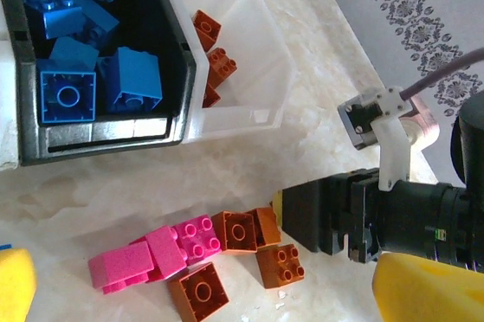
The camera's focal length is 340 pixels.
Query: With scissors working down from the picture's top, which of the magenta-pink lego near x=198, y=239 or the blue lego near x=131, y=74 do they reach first?
Result: the blue lego
Query: Swinging the camera to the right, is the blue lego near x=131, y=74 lost from view later or earlier than the middle of the current shot?
Result: earlier
Query: Which border of the image, right or left, is farther from the blue lego near x=131, y=74?
Result: right
